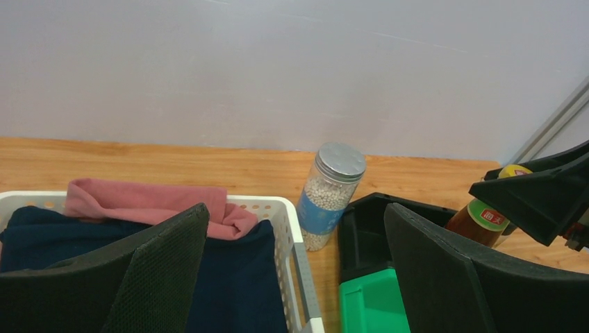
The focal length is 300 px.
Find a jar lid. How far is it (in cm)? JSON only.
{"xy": [340, 162], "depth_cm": 33.3}
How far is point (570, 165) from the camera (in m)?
0.234
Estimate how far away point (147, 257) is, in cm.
8.6
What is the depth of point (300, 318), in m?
0.292
